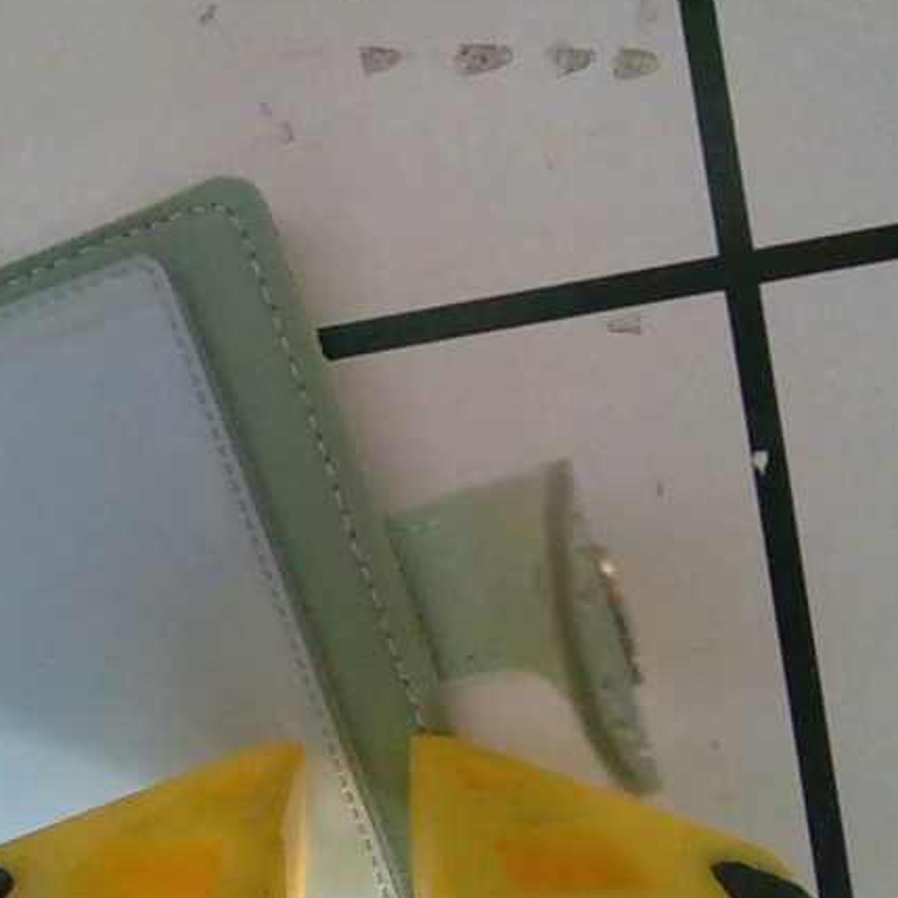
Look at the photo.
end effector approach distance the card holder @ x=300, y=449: 2 centimeters
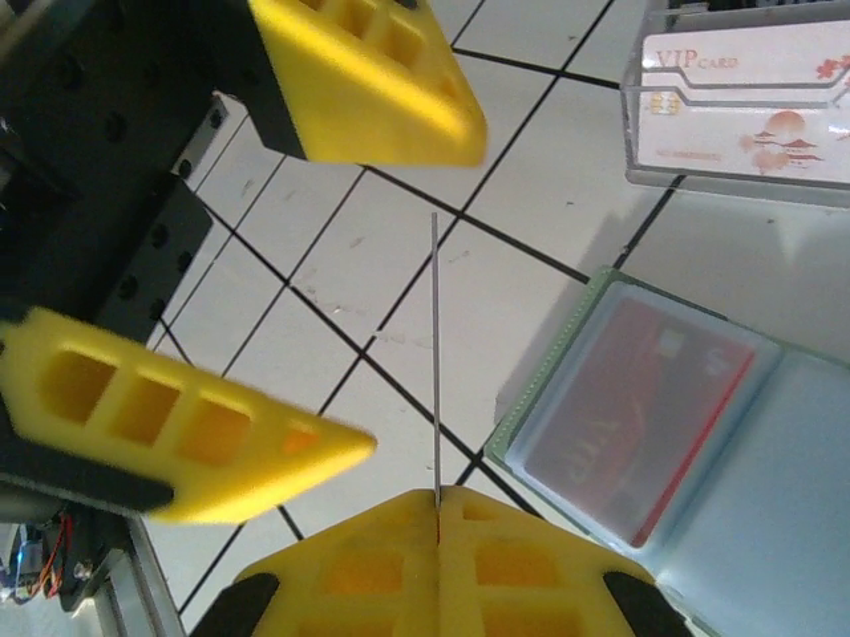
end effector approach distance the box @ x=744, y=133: 15 centimeters
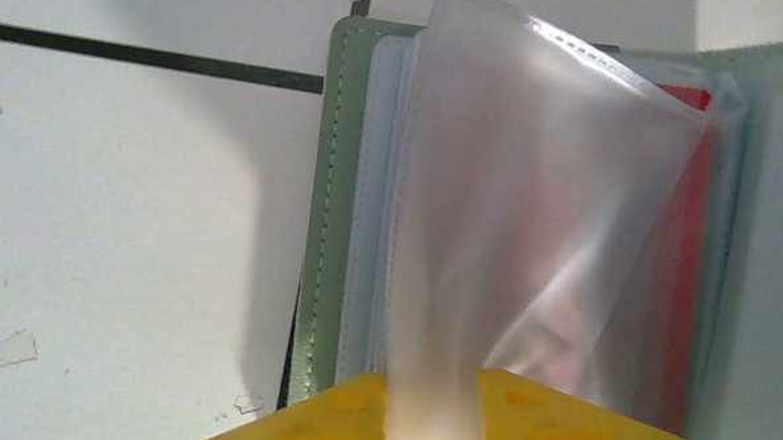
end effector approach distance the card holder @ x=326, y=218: 3 centimeters
